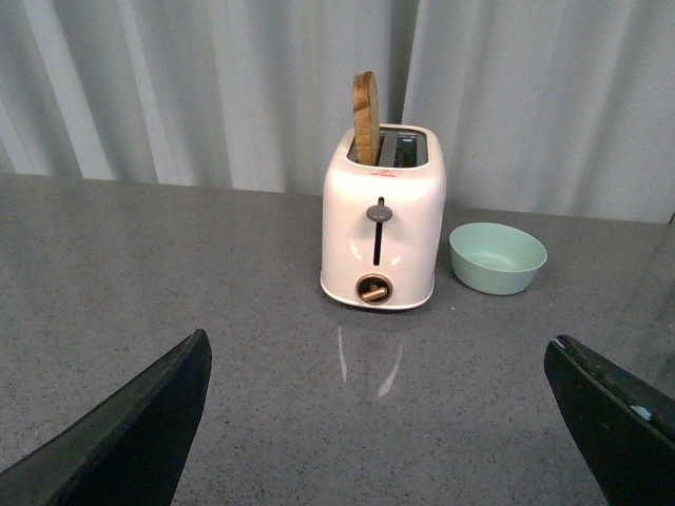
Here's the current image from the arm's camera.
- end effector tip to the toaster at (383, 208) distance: 295 millimetres
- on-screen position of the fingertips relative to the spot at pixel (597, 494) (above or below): above
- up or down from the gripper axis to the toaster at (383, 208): down
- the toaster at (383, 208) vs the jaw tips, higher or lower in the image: higher
